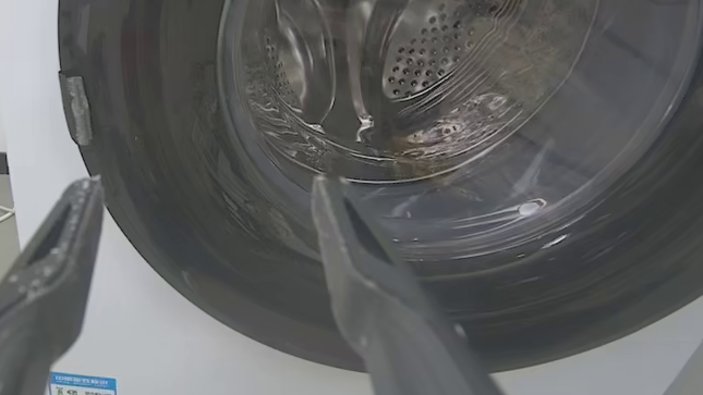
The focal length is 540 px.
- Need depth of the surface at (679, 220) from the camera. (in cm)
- ~43.3cm
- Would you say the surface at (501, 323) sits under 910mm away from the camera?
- yes
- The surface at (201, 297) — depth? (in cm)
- ~41.7cm
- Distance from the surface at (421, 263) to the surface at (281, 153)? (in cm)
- ~14.2cm
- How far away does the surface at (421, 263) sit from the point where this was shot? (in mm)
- ~455mm
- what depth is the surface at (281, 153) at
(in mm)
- ~418mm
